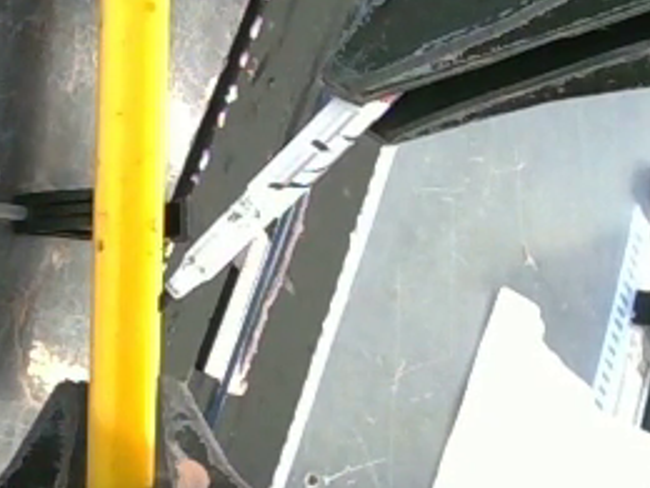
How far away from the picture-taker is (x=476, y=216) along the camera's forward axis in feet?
2.132

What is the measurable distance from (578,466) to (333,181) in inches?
14.77

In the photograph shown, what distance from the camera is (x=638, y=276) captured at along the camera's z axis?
0.899m

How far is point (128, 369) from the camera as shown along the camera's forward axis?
0.102 meters

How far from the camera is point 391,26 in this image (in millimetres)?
237

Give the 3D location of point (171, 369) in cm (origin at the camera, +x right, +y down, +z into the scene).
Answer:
(-6.3, 5.0, 42.9)

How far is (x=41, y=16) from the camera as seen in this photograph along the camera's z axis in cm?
36.2

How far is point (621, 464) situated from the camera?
807mm

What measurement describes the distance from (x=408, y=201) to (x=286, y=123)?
0.116 metres

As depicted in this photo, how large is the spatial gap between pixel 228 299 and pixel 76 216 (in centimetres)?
10.6

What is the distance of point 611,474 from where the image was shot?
2.646ft

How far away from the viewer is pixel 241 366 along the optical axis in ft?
1.526

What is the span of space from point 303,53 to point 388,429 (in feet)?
0.664

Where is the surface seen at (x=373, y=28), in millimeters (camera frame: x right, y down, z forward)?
(9, -46, 239)

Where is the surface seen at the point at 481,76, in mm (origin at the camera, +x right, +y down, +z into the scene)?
(30, -34, 231)

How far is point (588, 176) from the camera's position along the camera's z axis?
31.49 inches
